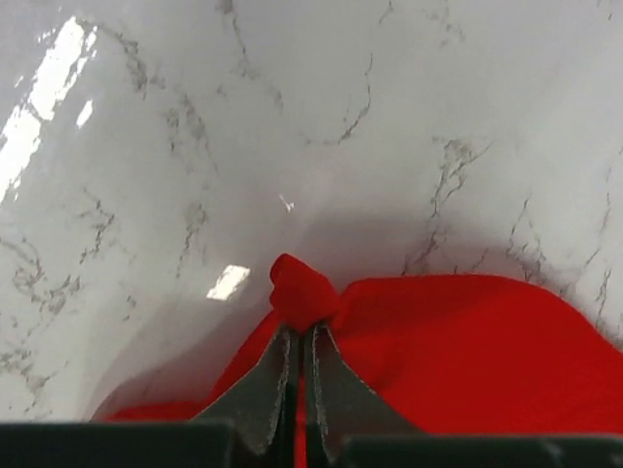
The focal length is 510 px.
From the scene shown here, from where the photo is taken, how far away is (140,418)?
17.4 centimetres

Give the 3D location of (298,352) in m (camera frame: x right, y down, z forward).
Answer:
(-0.003, 0.027, 0.115)

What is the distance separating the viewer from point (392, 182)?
16.7cm

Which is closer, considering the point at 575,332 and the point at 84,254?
the point at 84,254

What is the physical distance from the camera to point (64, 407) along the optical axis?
169 mm

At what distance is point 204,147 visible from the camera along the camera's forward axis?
14.6 cm

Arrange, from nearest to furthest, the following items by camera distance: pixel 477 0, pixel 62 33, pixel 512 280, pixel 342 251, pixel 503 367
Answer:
pixel 62 33, pixel 477 0, pixel 342 251, pixel 512 280, pixel 503 367

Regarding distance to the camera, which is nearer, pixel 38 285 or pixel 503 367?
pixel 38 285

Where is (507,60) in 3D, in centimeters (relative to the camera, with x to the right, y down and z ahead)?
(6.0, -5.3, 16.0)

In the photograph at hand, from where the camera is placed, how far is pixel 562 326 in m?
0.21

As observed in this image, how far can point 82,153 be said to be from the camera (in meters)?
0.14

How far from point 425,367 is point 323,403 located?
0.436 feet

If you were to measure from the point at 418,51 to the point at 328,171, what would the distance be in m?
0.04

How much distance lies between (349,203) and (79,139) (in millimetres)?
81

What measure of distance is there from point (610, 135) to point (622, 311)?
87 mm

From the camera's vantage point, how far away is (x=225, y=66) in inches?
5.47

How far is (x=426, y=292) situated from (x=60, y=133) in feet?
0.42

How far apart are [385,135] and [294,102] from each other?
31 mm

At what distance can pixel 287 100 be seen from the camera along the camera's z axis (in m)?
0.15

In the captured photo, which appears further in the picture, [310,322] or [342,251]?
[342,251]

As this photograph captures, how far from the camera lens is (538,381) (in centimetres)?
22.7

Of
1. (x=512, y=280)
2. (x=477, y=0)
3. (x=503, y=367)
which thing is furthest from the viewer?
(x=503, y=367)

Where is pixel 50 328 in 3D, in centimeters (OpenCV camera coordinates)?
(-8.2, 3.0, 15.7)
